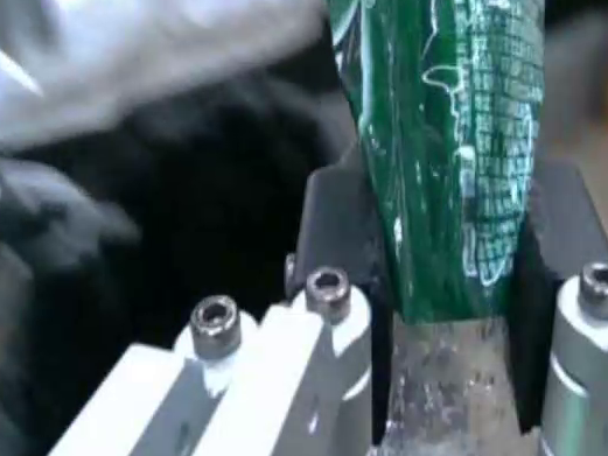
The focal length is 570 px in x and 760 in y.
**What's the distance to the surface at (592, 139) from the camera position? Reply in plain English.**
The depth is 1205 mm.

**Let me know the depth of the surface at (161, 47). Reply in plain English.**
Roughly 735 mm.

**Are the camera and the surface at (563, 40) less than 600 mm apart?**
nope

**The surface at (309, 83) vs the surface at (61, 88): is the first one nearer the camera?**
nope

